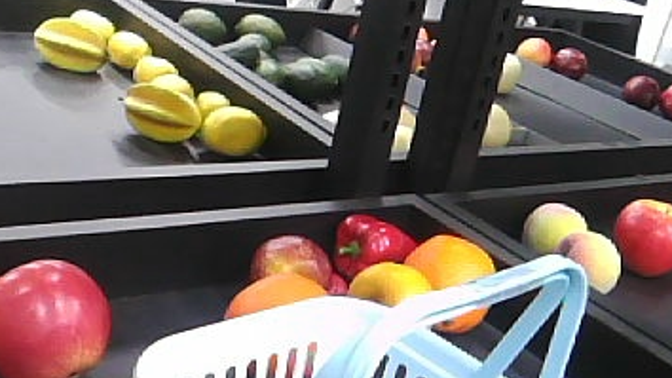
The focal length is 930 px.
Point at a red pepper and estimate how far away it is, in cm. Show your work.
Location: (367, 240)
Edges: (336, 252), (401, 229)
Apparent size = sqrt((401 - 336)**2 + (252 - 229)**2) = 69 px
Real size ~ 7.2 cm
Distance from the camera = focal length * real size / apparent size = 930 * 7.2 / 69 = 97.0 cm
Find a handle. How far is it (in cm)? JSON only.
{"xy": [551, 274], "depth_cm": 45.7}
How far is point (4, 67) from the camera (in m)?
1.329
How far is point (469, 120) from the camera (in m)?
1.060
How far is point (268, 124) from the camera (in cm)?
122.7
